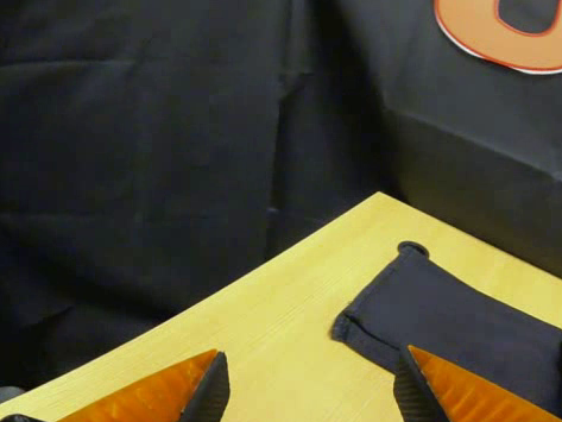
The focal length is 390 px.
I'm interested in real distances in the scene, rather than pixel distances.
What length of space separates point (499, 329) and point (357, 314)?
19.7cm

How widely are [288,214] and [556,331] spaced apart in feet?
2.002

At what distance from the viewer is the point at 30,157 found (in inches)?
23.22

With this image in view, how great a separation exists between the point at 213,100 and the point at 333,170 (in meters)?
0.286

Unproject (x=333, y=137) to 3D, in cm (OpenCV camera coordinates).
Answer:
(10.1, -16.3, 72.3)

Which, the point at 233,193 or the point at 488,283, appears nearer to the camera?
the point at 488,283

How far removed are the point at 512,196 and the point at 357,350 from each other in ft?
1.239

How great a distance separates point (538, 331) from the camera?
1.326 feet

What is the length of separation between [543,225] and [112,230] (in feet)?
2.670

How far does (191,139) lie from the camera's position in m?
0.711

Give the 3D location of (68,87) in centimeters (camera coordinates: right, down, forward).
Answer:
(-37.2, -23.6, 55.1)

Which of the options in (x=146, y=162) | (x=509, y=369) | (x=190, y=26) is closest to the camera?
(x=509, y=369)

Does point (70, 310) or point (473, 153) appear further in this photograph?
point (70, 310)

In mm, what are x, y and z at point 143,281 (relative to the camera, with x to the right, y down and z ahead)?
(-321, 183, 826)

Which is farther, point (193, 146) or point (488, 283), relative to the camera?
point (193, 146)

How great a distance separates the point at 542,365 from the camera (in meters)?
0.350

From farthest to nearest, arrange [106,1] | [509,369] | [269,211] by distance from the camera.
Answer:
1. [269,211]
2. [106,1]
3. [509,369]

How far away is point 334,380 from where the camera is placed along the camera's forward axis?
335 millimetres

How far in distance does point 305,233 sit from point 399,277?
0.402m

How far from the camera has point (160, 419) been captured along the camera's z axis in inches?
3.72

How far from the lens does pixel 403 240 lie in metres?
0.571

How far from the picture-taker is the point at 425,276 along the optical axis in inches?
19.13

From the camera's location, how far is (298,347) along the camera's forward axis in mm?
372
